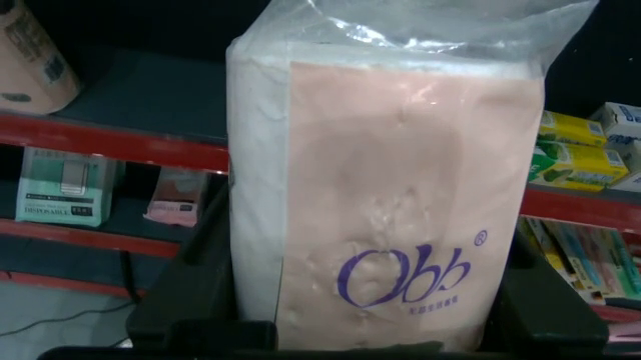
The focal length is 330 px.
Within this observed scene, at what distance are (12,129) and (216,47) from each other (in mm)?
268

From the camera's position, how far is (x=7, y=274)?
39.67 inches

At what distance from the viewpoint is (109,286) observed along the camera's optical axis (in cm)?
100.1

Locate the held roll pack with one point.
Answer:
[401, 180]

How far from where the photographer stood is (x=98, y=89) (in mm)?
420

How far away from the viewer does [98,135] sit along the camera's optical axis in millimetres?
392

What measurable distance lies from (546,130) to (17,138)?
653mm

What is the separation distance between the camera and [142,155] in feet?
1.32

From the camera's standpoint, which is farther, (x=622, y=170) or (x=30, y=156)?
(x=30, y=156)

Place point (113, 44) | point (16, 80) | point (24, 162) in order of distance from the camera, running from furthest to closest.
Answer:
point (24, 162) > point (113, 44) > point (16, 80)

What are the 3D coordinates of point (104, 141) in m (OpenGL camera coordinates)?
(-0.268, 0.049, -0.396)

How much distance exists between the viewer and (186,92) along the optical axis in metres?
0.43

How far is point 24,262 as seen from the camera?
1.00m

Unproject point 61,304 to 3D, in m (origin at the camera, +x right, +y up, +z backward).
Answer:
(-0.838, -0.394, -1.035)

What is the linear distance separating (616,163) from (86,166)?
0.93 meters

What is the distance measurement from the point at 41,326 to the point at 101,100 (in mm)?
1010

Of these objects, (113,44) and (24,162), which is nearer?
(113,44)

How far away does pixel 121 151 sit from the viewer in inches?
15.85
